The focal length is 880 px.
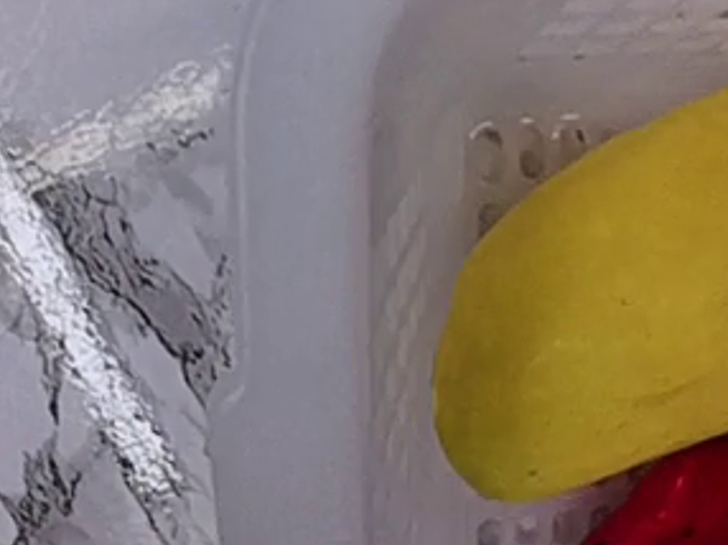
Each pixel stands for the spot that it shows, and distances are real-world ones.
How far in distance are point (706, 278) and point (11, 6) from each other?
5.95 inches

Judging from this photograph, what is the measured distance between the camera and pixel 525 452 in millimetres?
152

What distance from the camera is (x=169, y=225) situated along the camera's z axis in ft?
0.63

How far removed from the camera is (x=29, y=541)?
20.8 cm

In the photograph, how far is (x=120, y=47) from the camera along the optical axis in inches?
7.08

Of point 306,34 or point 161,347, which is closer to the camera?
point 306,34

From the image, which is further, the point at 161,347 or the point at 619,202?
the point at 161,347

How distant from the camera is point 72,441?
0.663 ft

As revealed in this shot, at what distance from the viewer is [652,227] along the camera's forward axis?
0.14 metres

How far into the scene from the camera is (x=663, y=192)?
0.14 m

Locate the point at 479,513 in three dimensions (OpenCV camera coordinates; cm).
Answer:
(2.8, 5.9, 20.9)

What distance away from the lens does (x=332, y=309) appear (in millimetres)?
103

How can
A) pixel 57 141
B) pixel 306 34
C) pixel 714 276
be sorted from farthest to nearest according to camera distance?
1. pixel 57 141
2. pixel 714 276
3. pixel 306 34

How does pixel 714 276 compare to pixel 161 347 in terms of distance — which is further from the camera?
pixel 161 347

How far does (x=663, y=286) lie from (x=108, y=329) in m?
0.12

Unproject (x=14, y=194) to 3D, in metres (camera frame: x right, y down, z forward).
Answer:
(-0.078, -0.016, 0.186)

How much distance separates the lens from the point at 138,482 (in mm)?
206

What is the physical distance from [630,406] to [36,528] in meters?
0.15

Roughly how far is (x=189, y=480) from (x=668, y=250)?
125mm

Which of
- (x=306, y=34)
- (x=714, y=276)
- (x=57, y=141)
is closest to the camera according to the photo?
(x=306, y=34)

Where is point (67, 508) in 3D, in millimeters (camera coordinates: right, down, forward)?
(-73, 60, 206)

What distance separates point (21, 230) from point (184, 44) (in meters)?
0.06

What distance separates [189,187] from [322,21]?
0.324 feet
